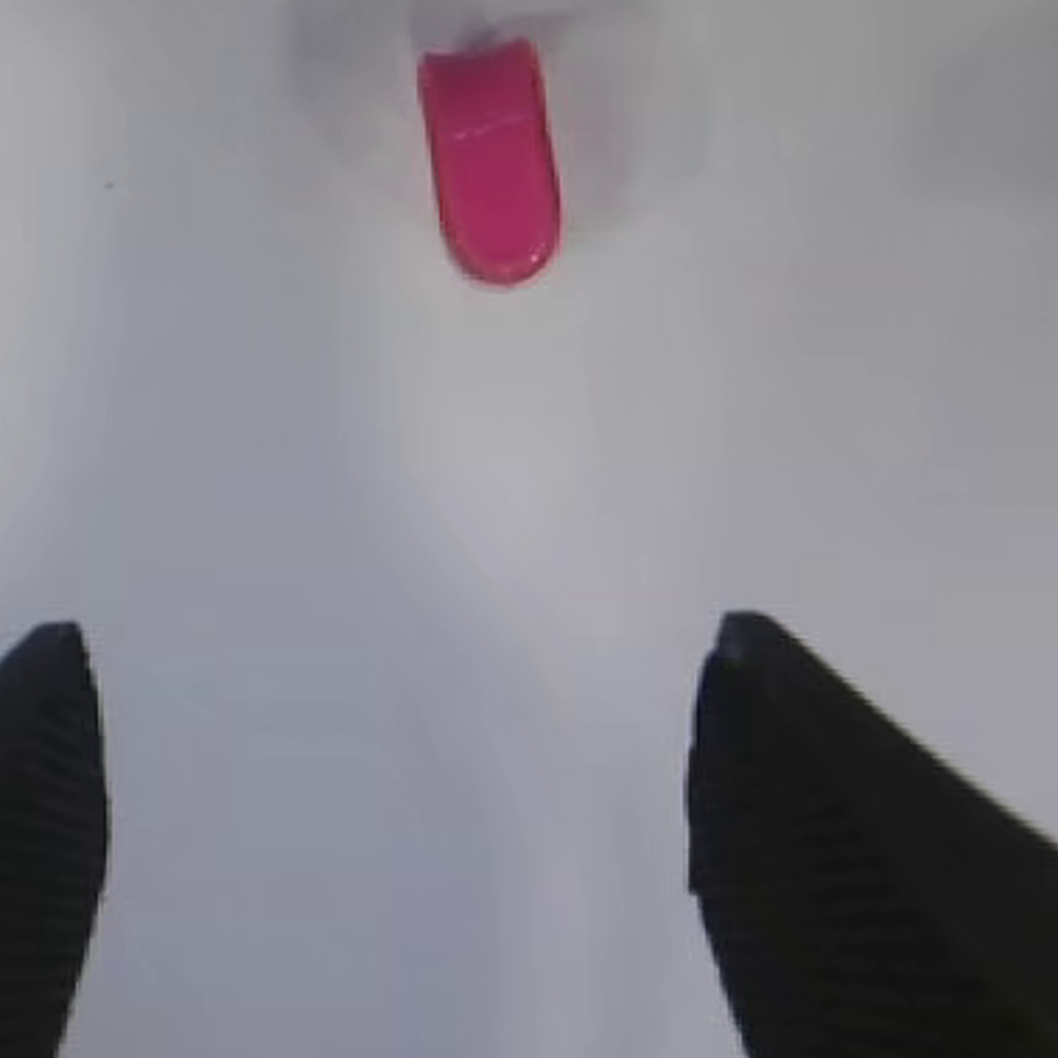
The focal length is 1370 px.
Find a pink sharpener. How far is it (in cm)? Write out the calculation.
Position in the image: (480, 93)
Edge pixels: (475, 52), (511, 284)
Apparent size = sqrt((511 - 475)^2 + (284 - 52)^2) = 235 px
Real size: about 3.8 cm
Depth = focal length * real size / apparent size = 1370 * 3.8 / 235 = 22.2 cm
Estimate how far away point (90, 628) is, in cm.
26.6
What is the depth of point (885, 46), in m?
0.235
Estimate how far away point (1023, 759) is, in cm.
26.5
